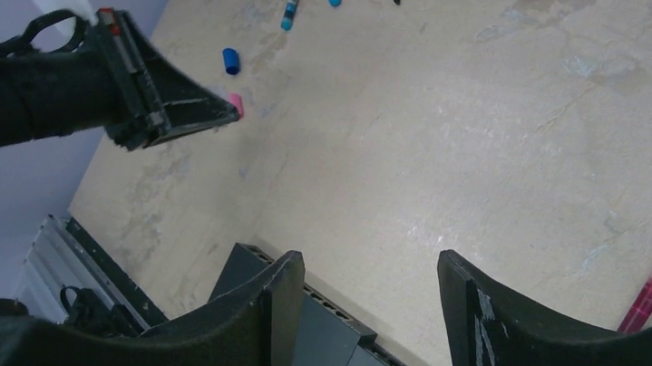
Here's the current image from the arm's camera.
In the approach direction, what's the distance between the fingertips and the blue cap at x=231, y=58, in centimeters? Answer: 35.7
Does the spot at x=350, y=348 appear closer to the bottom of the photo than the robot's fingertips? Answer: yes
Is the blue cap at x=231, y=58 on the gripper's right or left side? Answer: left
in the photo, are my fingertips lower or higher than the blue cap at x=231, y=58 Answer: lower
